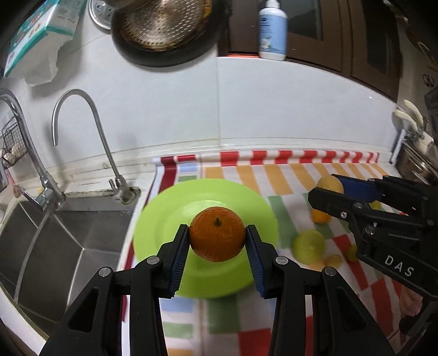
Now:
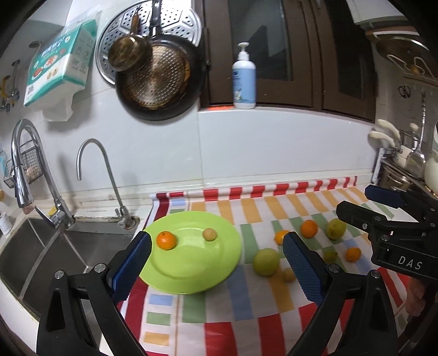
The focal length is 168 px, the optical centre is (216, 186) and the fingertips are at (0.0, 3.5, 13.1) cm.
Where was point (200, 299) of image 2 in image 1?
[230, 301]
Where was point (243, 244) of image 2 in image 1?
[276, 221]
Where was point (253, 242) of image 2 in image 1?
[287, 220]
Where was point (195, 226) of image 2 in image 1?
[212, 199]
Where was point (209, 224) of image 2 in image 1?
[230, 195]
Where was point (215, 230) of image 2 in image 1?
[237, 203]
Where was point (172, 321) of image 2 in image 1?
[196, 332]
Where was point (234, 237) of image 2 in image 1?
[262, 211]
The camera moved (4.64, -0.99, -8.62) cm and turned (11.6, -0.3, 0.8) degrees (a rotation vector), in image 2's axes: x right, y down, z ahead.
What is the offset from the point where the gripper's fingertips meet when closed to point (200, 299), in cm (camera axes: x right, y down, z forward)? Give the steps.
Same point in image 1: (230, 301)
Lens distortion: significant, but it mostly cancels in the depth
Corrected for the turn = (230, 301) rotated by (-11.6, 0.3, -0.8) degrees = (236, 360)
Disparity in y = 360 - 299 = 61 px
Pixels from centre = 360 - 186 = 174 px
Depth = (focal length * move down - pixels from centre * move ahead) / disparity = (168 * (-0.99) - 174 * (-8.62)) / 61 = (-166.32 - (-1499.88)) / 61 = 1333.56 / 61 = 21.9 cm
Right of the camera ~ -2.6 cm
Down from the camera ~ 17.8 cm
From the fingertips = (right, down, depth) - fingertips = (-2.6, 17.8, 21.9) - (0.0, 3.5, 13.1) = (-2.6, 14.3, 8.8) cm
Would closing now pinch that exact spot? no
